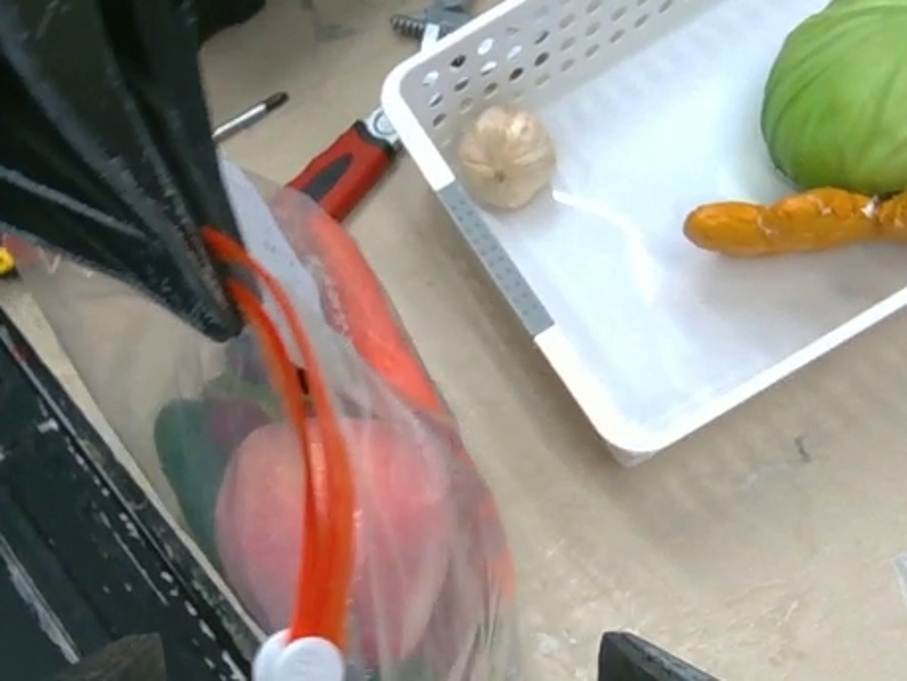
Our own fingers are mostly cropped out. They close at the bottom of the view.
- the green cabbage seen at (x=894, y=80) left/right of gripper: right
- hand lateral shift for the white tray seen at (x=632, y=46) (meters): 0.138 to the right
